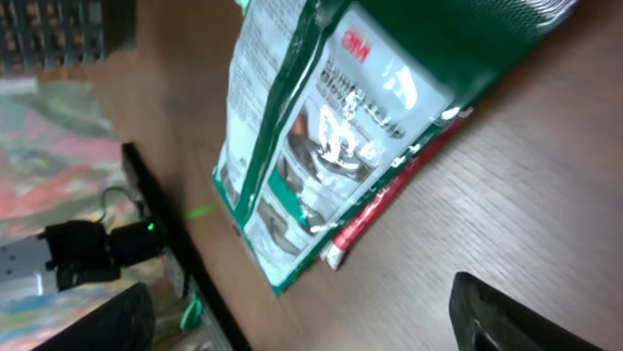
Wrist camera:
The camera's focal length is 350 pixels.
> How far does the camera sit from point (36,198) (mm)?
1003
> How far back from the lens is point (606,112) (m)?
0.127
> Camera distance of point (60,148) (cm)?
96.5
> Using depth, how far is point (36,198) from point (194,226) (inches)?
33.1
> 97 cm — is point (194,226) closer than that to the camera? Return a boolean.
True
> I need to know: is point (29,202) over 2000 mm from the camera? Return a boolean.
False
